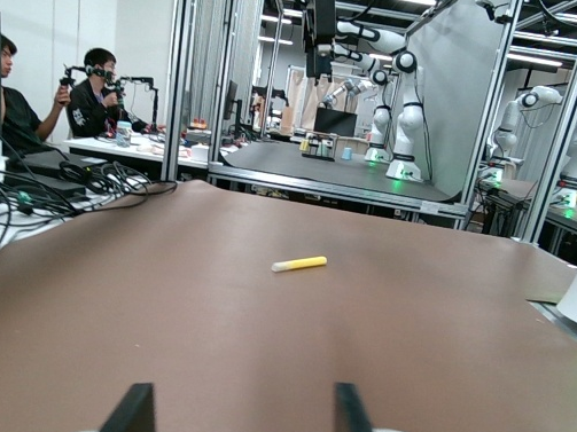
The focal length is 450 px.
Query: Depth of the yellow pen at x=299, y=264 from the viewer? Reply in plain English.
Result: About 83.9 centimeters.
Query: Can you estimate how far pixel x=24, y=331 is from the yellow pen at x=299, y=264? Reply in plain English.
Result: ~48.2 centimeters
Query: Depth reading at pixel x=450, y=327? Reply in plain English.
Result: Looks like 69.7 centimeters.
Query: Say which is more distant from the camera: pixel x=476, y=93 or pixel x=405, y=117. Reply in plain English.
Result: That would be pixel x=405, y=117.
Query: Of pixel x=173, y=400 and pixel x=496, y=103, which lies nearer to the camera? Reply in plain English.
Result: Pixel x=173, y=400, by the look of it.
